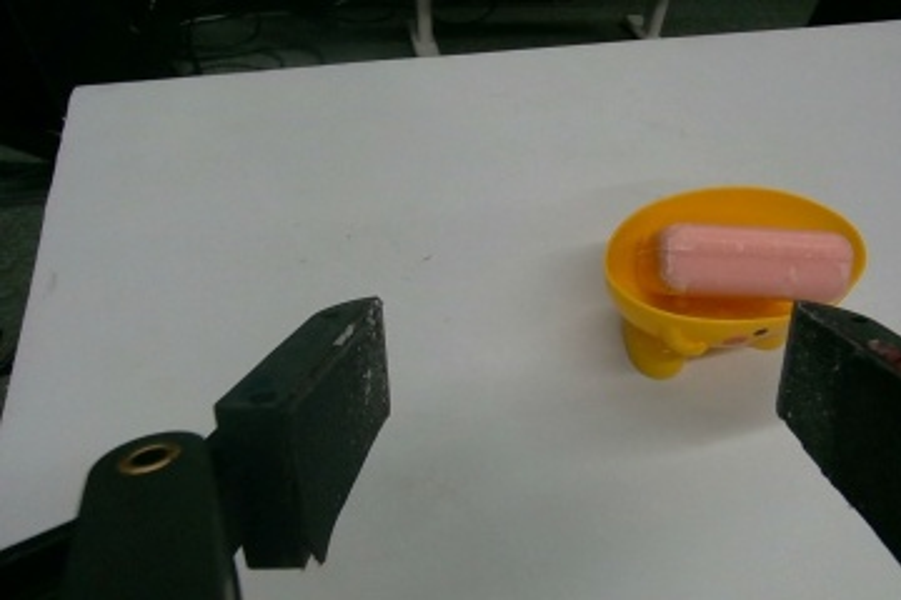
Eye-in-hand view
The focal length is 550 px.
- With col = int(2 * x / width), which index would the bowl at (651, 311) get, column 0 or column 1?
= column 1
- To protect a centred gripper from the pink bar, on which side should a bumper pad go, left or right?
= right
